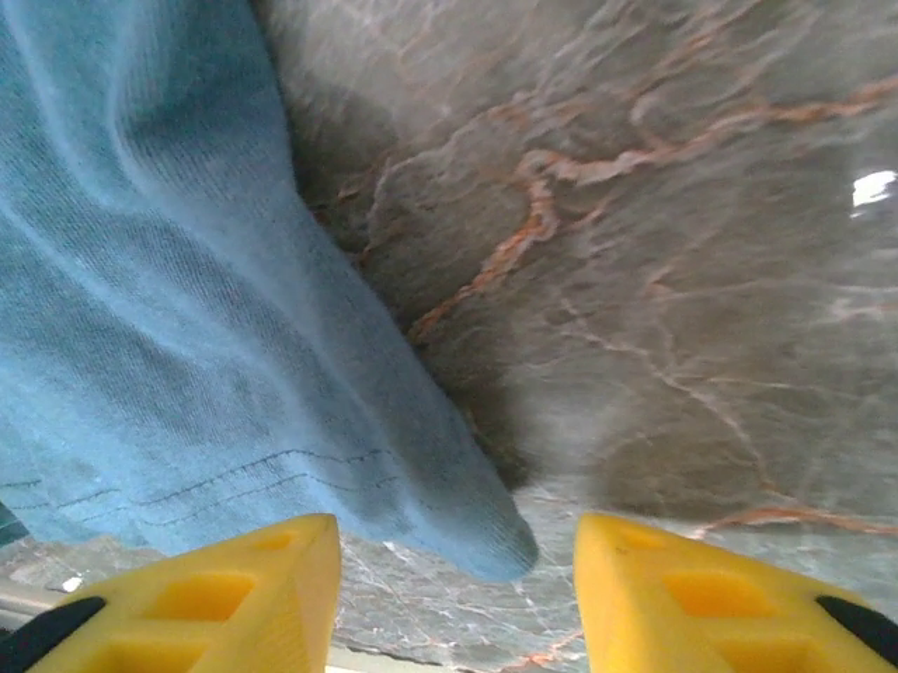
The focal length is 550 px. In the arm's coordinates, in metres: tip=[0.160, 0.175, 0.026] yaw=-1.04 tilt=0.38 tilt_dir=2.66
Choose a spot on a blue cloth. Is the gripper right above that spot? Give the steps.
Blue cloth: at (211, 384)
Going straight down, the gripper lands at: (457, 535)
Error right in the picture ~ -0.052 m
Error up in the picture ~ 0.013 m
Picture right, in the arm's axes = (cos(yaw), sin(yaw)) = (cos(-1.04), sin(-1.04)) = (0.506, -0.862)
Picture up, in the arm's axes = (-sin(yaw), cos(yaw)) = (0.862, 0.506)
Move = error right * picture right + error up * picture up = -0.052 * (0.506, -0.862) + 0.013 * (0.862, 0.506) = (-0.015, 0.051) m
New position = tip + move = (0.160, 0.175) + (-0.015, 0.051) = (0.145, 0.226) m
Distance to move = sqrt((-0.015)**2 + 0.051**2) = 0.053 m
Lined up (within 0.02 m)? 0.053 >= 0.02, so no
